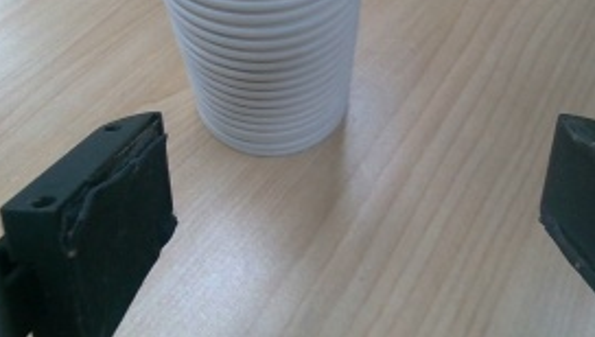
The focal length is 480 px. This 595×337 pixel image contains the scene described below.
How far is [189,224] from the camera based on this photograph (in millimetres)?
198

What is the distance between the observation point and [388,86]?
0.231 m

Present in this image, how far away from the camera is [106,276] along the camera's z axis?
0.268 ft

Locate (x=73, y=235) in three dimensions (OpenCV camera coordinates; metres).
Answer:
(-0.033, 0.010, 0.073)

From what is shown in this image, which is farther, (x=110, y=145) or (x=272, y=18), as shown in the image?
(x=272, y=18)

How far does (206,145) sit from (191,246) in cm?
4.7

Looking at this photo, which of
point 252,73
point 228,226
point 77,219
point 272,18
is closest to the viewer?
point 77,219

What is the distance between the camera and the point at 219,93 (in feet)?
0.595

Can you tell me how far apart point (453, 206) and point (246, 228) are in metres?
0.088

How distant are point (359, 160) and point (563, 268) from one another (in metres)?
0.093

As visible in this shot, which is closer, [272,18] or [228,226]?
[272,18]

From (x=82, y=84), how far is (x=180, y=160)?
68 mm

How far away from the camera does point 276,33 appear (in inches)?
5.86

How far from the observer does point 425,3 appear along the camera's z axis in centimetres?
26.0

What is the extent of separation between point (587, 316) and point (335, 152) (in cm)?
11.9

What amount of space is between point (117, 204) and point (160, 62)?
17.1 centimetres

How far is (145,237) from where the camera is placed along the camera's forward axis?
3.76 inches

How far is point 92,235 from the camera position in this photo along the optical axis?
7.7 centimetres

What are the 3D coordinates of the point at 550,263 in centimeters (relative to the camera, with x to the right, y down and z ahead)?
(10.2, 3.8, 18.6)

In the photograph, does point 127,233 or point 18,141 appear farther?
point 18,141

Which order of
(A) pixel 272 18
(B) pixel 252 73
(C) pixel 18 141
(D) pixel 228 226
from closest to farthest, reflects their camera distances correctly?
(A) pixel 272 18, (B) pixel 252 73, (D) pixel 228 226, (C) pixel 18 141

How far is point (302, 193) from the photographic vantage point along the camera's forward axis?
20.4 centimetres

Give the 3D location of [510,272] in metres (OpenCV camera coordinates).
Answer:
(0.085, 0.041, 0.185)
